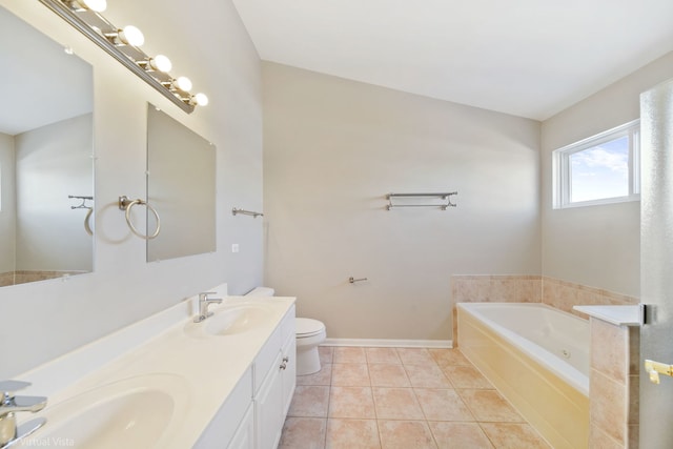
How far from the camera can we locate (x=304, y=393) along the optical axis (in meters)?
1.97

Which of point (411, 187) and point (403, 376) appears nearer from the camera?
point (403, 376)

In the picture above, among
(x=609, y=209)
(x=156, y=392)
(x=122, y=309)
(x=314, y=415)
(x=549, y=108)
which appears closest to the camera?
(x=156, y=392)

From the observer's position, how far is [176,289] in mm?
1345

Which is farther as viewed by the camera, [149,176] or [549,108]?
[549,108]

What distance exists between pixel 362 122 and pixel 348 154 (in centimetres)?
37

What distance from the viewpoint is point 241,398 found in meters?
0.89

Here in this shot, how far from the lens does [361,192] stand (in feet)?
9.04

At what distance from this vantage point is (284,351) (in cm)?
154

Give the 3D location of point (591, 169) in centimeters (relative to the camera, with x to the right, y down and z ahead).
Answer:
(235, -50, 238)

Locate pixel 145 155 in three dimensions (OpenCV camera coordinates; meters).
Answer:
(-0.86, -0.31, 1.17)

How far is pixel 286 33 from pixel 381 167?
1491mm

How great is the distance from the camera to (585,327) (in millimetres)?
2277

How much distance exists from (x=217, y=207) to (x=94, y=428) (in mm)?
1319

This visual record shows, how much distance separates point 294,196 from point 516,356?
2334 mm

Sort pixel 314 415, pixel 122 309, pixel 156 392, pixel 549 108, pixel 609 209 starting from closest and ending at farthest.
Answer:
pixel 156 392 < pixel 122 309 < pixel 314 415 < pixel 609 209 < pixel 549 108

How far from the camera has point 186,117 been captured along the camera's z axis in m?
1.45

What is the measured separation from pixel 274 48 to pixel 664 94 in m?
2.69

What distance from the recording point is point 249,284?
2.35m

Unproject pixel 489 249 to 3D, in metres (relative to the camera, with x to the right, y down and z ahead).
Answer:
(1.64, 0.27, 2.77)

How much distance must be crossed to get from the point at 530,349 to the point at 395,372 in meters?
1.05

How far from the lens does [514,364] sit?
188 centimetres

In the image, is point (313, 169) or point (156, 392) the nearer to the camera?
point (156, 392)
